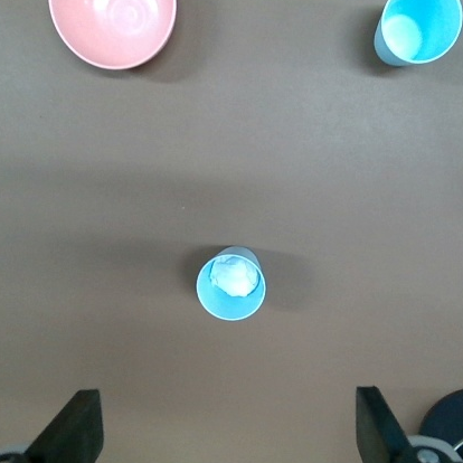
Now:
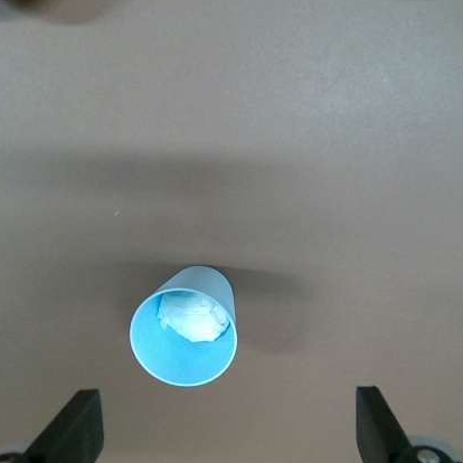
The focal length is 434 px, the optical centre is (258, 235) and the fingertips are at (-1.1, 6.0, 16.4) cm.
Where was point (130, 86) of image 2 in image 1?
[198, 124]
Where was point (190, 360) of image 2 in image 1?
[230, 307]
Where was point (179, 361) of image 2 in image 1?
[224, 307]
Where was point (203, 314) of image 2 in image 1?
[241, 276]
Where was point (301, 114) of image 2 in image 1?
[311, 148]
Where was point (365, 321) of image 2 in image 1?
[350, 290]
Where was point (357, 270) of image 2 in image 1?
[345, 254]
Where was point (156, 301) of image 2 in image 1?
[209, 267]
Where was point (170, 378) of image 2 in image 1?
[219, 315]
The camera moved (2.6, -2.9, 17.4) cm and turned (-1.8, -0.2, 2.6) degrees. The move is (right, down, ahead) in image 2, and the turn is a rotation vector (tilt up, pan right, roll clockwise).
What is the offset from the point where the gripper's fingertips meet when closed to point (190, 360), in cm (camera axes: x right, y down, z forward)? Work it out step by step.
Same point in image 1: (230, 307)
Lens distortion: small
With the camera's turn undone = (230, 307) rotated by (1.8, 0.2, -2.6) degrees = (235, 294)
Parallax in y = 294 - 360 = -66 px
Pixels from centre = 294 - 235 = 59 px
Depth = (focal length × move down - pixels from centre × move ahead) / parallax = (434 × (-2.9) - 59 × 17.4) / (-66) = (-1258.6 - 1026.6) / (-66) = -2285.2 / (-66) = 34.6 cm
Right of the camera = (x - centre x) × depth / focal length = (190 - 258) × 34.6 / 434 = -5.4 cm
Down from the camera = (y - centre y) × depth / focal length = (360 - 235) × 34.6 / 434 = 10.0 cm
Offset = (right, down, depth) - fingertips = (-5.4, 10.0, 34.6) - (-1.1, 6.0, 16.4) = (-4.3, 4.0, 18.2) cm
Between the fingers? no
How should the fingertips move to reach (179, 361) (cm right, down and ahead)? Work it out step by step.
Same point in image 1: (224, 307)
Lens distortion: small
With the camera's turn undone = (224, 307) rotated by (1.8, 0.2, -2.6) degrees = (229, 294)
Parallax in y = 294 - 361 = -67 px
Pixels from centre = 294 - 235 = 59 px
Depth = (focal length × move down - pixels from centre × move ahead) / parallax = (434 × (-2.9) - 59 × 17.4) / (-67) = (-1258.6 - 1026.6) / (-67) = -2285.2 / (-67) = 34.1 cm
Right of the camera = (x - centre x) × depth / focal length = (179 - 258) × 34.1 / 434 = -6.2 cm
Down from the camera = (y - centre y) × depth / focal length = (361 - 235) × 34.1 / 434 = 9.9 cm
Offset = (right, down, depth) - fingertips = (-6.2, 9.9, 34.1) - (-1.1, 6.0, 16.4) = (-5.1, 3.9, 17.7) cm
Between the fingers? no
